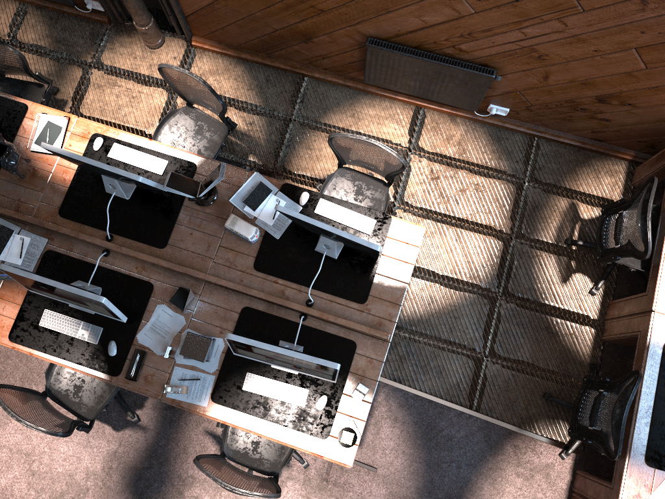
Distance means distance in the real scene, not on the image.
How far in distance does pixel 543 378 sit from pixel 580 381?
0.30 metres

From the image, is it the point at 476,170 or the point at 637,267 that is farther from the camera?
the point at 476,170

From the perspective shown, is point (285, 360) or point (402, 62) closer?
point (285, 360)

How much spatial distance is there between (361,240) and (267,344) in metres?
0.85

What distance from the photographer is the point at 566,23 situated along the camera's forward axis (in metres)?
3.66

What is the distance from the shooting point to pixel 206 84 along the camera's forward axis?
4042mm

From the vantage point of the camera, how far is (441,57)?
4355mm

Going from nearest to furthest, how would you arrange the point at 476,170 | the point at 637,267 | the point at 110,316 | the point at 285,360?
the point at 285,360
the point at 110,316
the point at 637,267
the point at 476,170

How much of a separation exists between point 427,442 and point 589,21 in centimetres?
321

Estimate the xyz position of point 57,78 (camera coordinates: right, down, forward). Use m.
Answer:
(-2.50, -1.55, 5.23)

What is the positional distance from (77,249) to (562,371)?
385 centimetres

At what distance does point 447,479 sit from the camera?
176 inches

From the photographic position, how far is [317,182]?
501 cm

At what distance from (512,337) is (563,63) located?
7.00 ft

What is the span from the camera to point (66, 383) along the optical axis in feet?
13.8

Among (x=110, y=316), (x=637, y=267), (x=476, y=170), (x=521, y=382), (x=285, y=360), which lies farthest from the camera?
(x=476, y=170)

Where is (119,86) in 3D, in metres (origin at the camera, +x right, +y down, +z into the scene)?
(-1.93, -1.48, 5.22)

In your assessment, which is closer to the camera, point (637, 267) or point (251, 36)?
point (637, 267)

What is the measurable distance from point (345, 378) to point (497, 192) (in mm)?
2180

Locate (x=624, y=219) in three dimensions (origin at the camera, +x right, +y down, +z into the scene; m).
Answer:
(2.15, -0.22, 4.23)

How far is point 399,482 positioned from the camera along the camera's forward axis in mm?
4475

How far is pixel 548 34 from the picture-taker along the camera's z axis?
3.81m

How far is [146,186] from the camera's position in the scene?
3.94 meters
